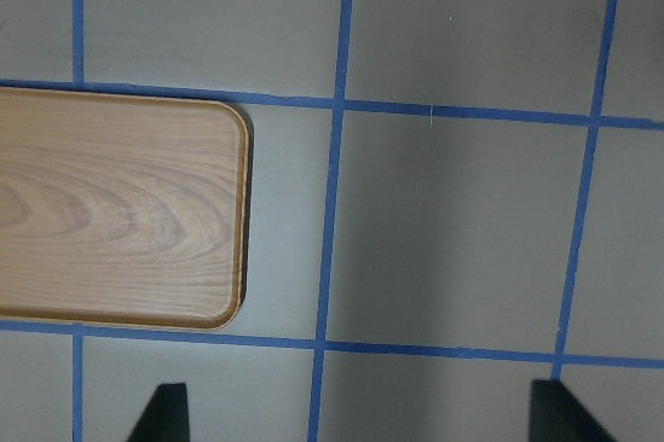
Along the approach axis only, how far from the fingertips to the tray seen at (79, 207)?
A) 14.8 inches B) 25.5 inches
A) 14.8 inches
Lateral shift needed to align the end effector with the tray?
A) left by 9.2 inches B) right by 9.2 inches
A) left by 9.2 inches
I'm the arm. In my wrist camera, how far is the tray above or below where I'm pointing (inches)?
up by 0.2 inches
